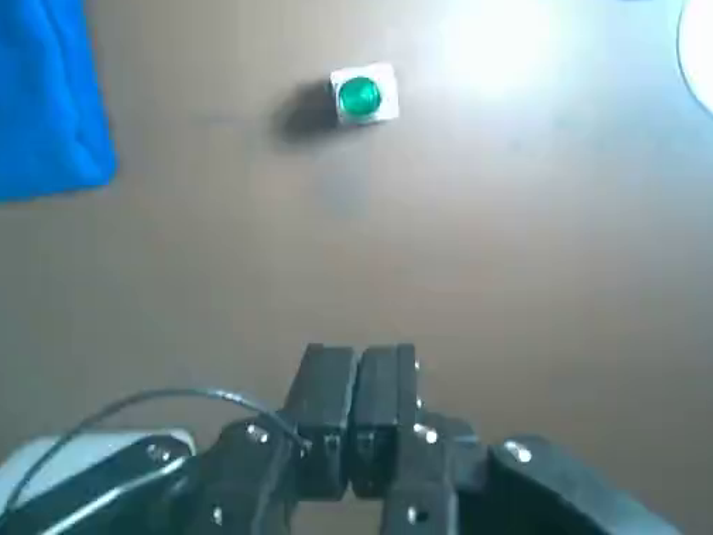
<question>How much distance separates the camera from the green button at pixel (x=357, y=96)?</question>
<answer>Relative to the camera, the green button at pixel (x=357, y=96) sits at a depth of 0.294 m.</answer>
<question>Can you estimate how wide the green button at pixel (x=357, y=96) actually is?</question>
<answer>To grasp the green button at pixel (x=357, y=96), the gripper must open about 0.022 m.</answer>
